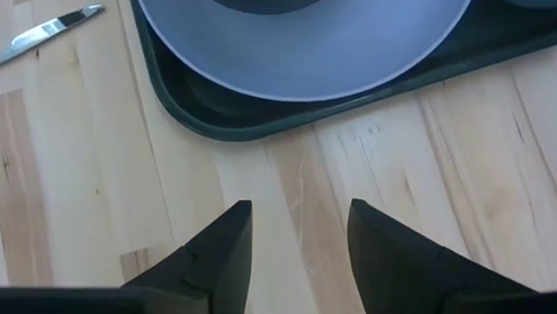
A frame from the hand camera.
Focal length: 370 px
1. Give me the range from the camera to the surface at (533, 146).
26.3 centimetres.
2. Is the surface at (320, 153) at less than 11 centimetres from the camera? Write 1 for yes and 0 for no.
0
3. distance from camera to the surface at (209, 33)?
27.5 centimetres.
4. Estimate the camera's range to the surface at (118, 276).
26.5 centimetres.
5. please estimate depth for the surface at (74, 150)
27.8 centimetres.
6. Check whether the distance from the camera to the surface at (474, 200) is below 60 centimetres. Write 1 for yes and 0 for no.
1
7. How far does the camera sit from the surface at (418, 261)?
6.9 centimetres.
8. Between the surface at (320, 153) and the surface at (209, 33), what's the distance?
12.4 centimetres.
